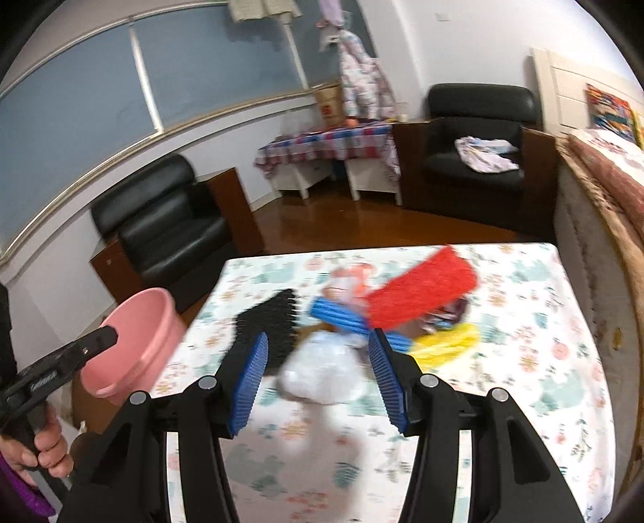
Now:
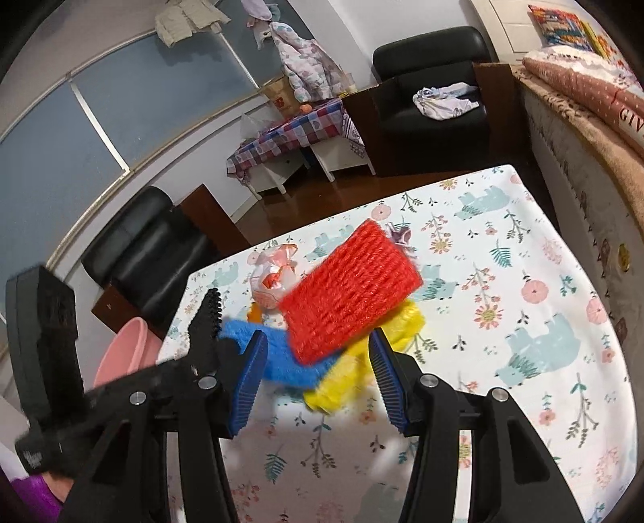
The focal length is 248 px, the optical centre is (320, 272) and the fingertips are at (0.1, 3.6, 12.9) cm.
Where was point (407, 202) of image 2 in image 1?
[472, 255]
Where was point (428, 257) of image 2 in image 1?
[486, 307]
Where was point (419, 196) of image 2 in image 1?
[481, 252]
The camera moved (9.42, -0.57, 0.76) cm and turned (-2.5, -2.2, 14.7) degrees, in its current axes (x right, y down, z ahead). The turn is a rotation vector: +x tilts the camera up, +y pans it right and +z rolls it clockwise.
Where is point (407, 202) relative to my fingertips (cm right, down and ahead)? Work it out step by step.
Match in image 1: (472, 255)
Lens distortion: too large to triangulate
Estimated depth ≈ 25.7 cm
Right of the camera ≈ 9.8 cm
Down from the camera ≈ -7.9 cm
From the fingertips = (right, down, depth) - fingertips = (9.8, -7.9, 25.7) - (0.1, 3.6, 12.9) = (9.7, -11.5, 12.8) cm
If I closed now, would that point be between the fingertips? no
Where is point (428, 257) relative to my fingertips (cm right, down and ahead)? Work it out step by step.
Match in image 1: (486, 307)
Lens distortion: too large to triangulate
Estimated depth ≈ 20.6 cm
Right of the camera ≈ 9.6 cm
Down from the camera ≈ -1.4 cm
From the fingertips = (right, down, depth) - fingertips = (9.6, -1.4, 20.6) - (0.1, 3.6, 12.9) = (9.5, -5.0, 7.7) cm
If I closed now, would that point be between the fingertips? no
